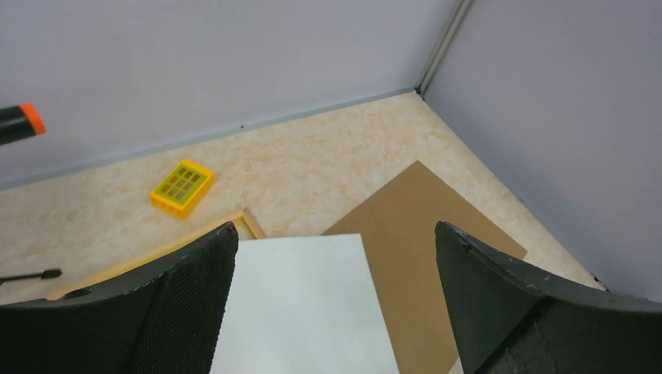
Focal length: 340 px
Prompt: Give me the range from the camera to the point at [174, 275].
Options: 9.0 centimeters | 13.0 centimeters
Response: 9.0 centimeters

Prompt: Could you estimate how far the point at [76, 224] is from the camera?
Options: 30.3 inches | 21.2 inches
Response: 21.2 inches

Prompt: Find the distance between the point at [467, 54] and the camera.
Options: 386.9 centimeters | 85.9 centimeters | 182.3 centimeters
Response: 85.9 centimeters

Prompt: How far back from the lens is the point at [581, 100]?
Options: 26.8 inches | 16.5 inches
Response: 26.8 inches

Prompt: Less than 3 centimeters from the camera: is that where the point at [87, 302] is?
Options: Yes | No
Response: No

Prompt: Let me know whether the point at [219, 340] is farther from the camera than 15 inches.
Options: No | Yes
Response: Yes

